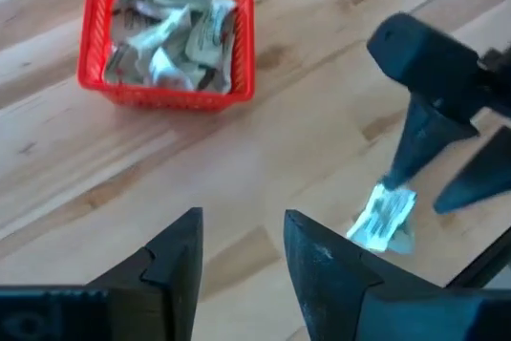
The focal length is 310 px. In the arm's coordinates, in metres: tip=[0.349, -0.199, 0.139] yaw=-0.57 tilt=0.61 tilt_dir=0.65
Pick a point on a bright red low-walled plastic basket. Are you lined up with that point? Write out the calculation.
Bright red low-walled plastic basket: pixel (128, 95)
Spot straight below the gripper: (192, 234)
Offset right in the picture ~ -0.051 m
Offset up in the picture ~ 0.092 m
Picture right, in the arm's axes = (cos(yaw), sin(yaw)) = (cos(-0.57), sin(-0.57)) = (0.842, -0.540)
Picture up, in the arm's axes = (-sin(yaw), cos(yaw)) = (0.540, 0.842)
Move = offset right * picture right + offset up * picture up = -0.051 * (0.842, -0.540) + 0.092 * (0.540, 0.842) = (0.007, 0.105) m
Target = tip + move = (0.349, -0.199) + (0.007, 0.105) = (0.356, -0.094) m
Distance to move = sqrt(0.007**2 + 0.105**2) = 0.105 m
Lined up (within 0.02 m)? 0.105 >= 0.02, so no
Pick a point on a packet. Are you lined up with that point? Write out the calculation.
Packet: pixel (204, 44)
Spot straight below the gripper: (192, 234)
Offset right in the picture ~ 0.001 m
Offset up in the picture ~ 0.134 m
Picture right, in the arm's axes = (cos(yaw), sin(yaw)) = (cos(-0.57), sin(-0.57)) = (0.842, -0.540)
Picture up, in the arm's axes = (-sin(yaw), cos(yaw)) = (0.540, 0.842)
Move = offset right * picture right + offset up * picture up = 0.001 * (0.842, -0.540) + 0.134 * (0.540, 0.842) = (0.073, 0.112) m
Target = tip + move = (0.349, -0.199) + (0.073, 0.112) = (0.422, -0.087) m
Distance to move = sqrt(0.073**2 + 0.112**2) = 0.134 m
Lined up (within 0.02 m)? 0.134 >= 0.02, so no
